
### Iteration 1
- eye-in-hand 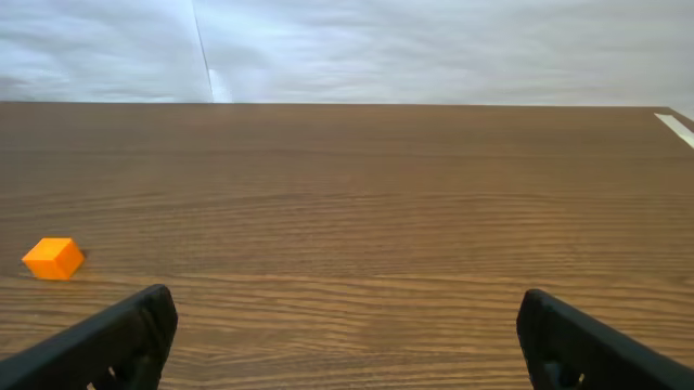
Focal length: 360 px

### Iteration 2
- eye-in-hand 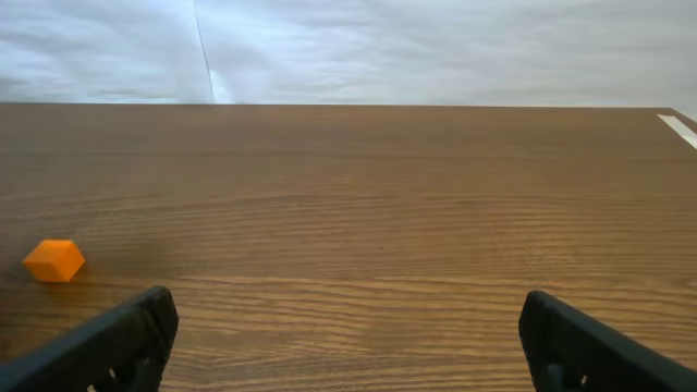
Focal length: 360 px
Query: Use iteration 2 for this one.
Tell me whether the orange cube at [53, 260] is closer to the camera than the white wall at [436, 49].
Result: Yep

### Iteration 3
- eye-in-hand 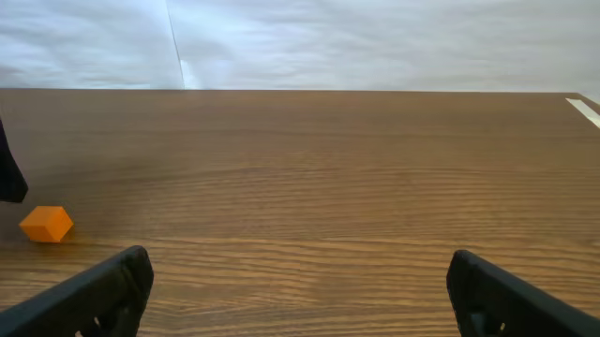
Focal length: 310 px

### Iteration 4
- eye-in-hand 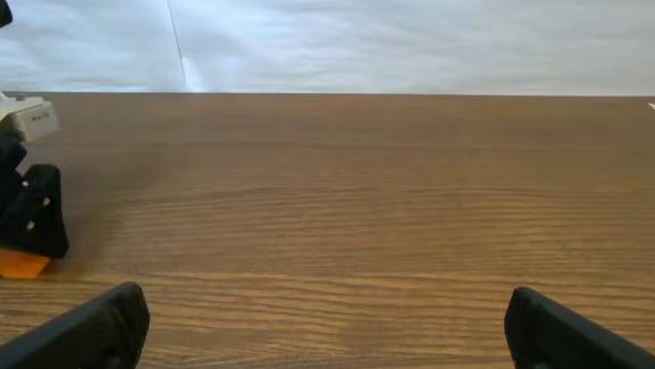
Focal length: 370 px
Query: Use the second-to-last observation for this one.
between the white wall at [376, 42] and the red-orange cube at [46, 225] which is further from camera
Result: The white wall
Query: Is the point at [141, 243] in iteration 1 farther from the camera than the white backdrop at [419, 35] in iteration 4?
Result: Nope
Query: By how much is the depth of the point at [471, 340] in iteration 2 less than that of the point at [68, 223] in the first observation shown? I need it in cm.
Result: 10.1 cm
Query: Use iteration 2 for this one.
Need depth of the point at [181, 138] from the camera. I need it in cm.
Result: 51.7 cm
